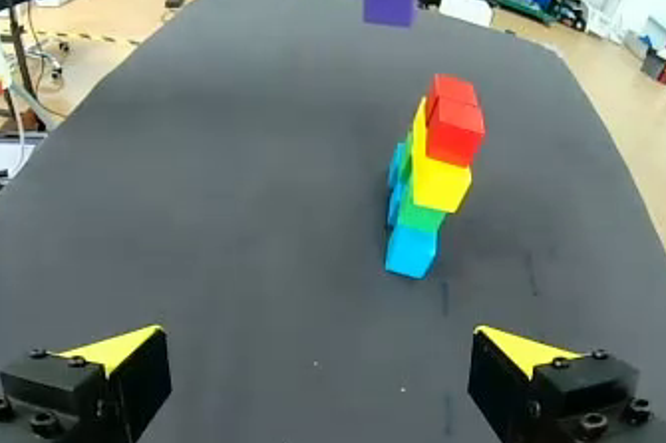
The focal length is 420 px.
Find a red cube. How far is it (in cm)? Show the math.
Pixel: (456, 126)
Edge pixels: (428, 125), (482, 139)
Size in the image = sqrt((482 - 428)^2 + (139 - 125)^2) = 56 px
Actual size ≈ 3.5 cm
Depth = focal length * actual size / size in the image = 420 * 3.5 / 56 = 26.2 cm
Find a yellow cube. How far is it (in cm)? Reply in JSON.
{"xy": [444, 181], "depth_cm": 26.3}
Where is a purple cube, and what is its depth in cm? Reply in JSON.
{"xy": [390, 0], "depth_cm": 23.4}
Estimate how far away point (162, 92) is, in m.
0.421
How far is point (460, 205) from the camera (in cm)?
37.1
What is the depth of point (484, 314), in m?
0.291
